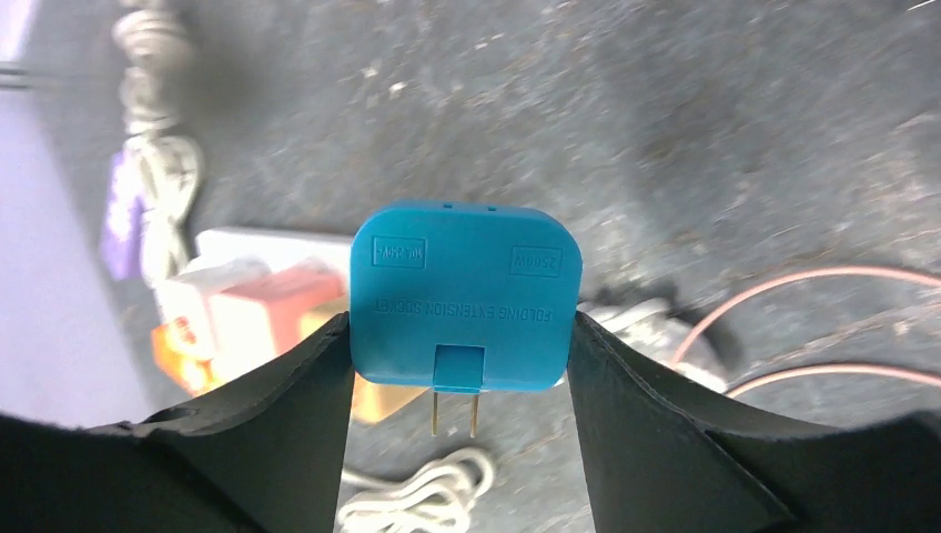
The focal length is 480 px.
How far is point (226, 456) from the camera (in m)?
0.066
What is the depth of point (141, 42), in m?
0.378
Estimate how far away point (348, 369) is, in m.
0.129
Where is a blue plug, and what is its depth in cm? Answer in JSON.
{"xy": [465, 269], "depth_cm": 13.1}
